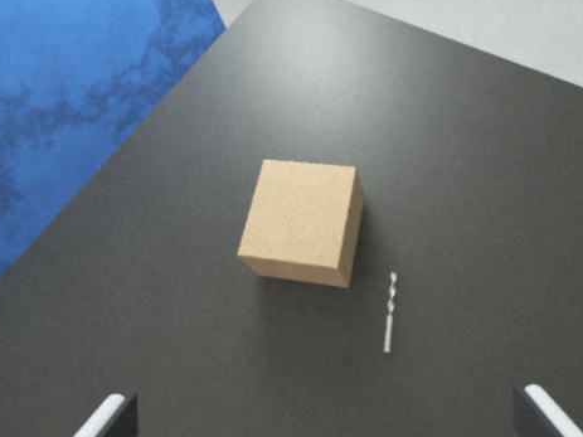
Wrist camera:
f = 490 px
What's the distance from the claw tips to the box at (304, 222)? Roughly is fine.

0.24 m.

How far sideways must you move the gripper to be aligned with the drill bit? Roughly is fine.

Right: 0.05 m.

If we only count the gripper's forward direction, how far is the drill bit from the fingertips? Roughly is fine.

0.24 m.

